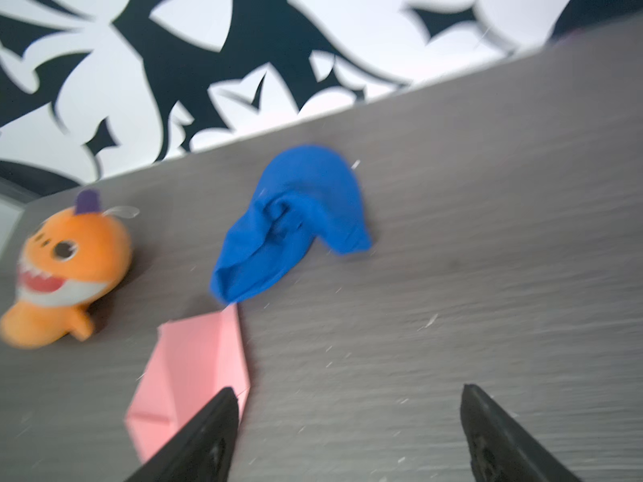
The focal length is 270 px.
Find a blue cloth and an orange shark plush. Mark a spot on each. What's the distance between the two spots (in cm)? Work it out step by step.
Blue cloth: pixel (293, 225), depth ≈ 32.1 cm
Orange shark plush: pixel (68, 267), depth ≈ 32.3 cm
Offset in the image plane ≈ 27.4 cm
Depth offset = 32.3 - 32.1 = 0.2 cm
Straight-line distance = sqrt(offset in the image plane^2 + depth offset^2) = sqrt(27.4^2 + 0.2^2) = 27.4 cm
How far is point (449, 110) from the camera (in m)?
0.365
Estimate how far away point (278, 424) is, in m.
0.262
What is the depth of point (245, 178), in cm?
42.2
